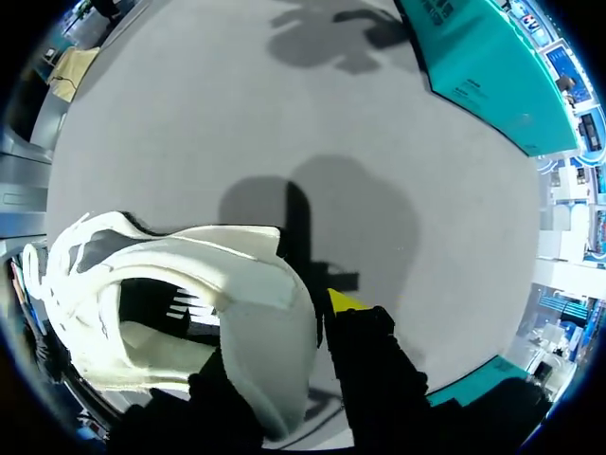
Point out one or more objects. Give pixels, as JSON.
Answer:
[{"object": "shoe", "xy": [190, 285]}]

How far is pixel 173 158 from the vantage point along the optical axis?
14.2 cm

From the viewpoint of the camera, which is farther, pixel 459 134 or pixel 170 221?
pixel 459 134

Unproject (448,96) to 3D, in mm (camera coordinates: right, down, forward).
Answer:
(164, -143, 158)

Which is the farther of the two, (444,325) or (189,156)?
(444,325)

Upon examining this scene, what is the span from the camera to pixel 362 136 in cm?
15.6

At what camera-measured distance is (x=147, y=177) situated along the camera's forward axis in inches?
5.48

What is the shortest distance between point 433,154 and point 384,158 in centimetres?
5.9

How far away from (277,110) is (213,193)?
0.09m

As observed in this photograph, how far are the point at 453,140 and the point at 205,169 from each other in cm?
24.7

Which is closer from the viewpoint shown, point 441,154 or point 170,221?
point 170,221

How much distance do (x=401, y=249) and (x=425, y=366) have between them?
6.72 inches

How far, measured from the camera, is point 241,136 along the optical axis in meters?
0.15

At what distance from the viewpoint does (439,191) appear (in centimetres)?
16.3

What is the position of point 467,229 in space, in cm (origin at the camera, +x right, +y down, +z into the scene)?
(17.4, 1.2, 16.8)

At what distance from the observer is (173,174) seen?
0.14 m

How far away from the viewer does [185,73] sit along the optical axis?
0.14m

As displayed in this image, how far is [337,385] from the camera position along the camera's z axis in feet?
0.52
